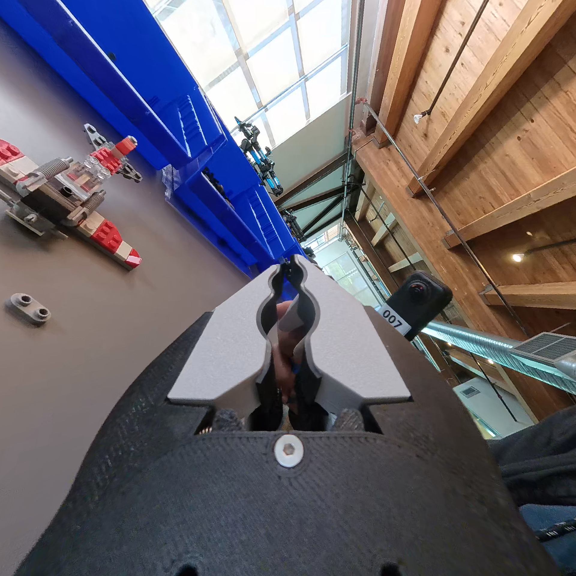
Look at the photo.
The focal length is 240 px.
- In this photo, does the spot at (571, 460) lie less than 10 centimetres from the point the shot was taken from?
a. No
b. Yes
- a
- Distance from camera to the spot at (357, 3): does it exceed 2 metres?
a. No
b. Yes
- b
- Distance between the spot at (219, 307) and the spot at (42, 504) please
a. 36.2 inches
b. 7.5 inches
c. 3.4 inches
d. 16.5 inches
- c
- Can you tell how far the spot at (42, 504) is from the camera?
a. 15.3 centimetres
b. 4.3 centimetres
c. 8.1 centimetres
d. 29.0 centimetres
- c
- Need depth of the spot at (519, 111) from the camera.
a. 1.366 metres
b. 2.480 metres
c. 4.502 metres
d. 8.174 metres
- b
